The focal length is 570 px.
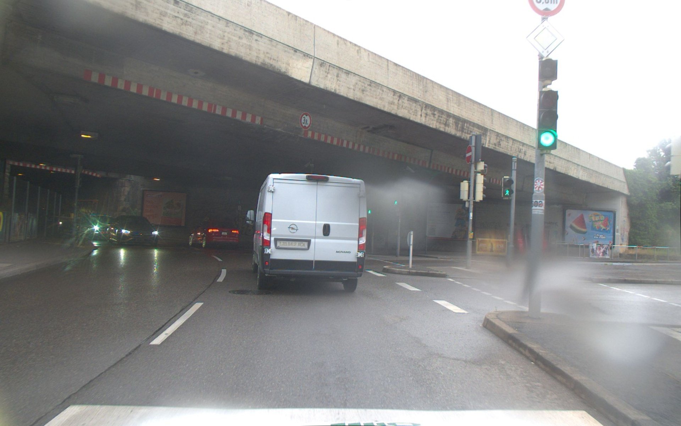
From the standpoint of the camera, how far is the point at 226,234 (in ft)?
92.5

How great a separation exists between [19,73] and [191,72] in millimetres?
4373

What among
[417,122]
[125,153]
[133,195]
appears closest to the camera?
[417,122]

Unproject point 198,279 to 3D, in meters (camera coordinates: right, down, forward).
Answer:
(-3.23, 1.47, 12.53)

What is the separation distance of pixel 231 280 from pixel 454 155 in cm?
1829

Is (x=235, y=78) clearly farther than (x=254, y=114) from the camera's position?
No

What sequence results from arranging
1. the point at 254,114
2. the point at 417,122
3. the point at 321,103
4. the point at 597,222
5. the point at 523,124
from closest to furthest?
the point at 254,114, the point at 321,103, the point at 417,122, the point at 523,124, the point at 597,222

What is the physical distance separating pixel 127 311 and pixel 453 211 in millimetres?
37809

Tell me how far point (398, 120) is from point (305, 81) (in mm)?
6082

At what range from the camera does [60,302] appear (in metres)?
9.12

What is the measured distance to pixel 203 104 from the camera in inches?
681

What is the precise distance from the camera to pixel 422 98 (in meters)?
21.6

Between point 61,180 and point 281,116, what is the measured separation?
42.6m

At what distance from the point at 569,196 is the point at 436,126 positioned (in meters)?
22.7

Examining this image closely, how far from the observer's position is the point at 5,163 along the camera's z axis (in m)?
35.2

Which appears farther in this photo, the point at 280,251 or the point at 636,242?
the point at 636,242

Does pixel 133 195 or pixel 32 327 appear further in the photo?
pixel 133 195

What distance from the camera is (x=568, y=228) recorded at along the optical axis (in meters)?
43.6

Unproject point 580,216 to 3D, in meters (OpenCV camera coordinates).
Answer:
(17.87, 0.52, 43.59)

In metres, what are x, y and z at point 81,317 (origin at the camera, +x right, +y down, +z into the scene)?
(-3.66, 1.43, 7.92)

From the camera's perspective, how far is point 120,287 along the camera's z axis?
1096cm

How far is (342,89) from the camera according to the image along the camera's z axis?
718 inches

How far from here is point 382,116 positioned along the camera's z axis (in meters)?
21.5
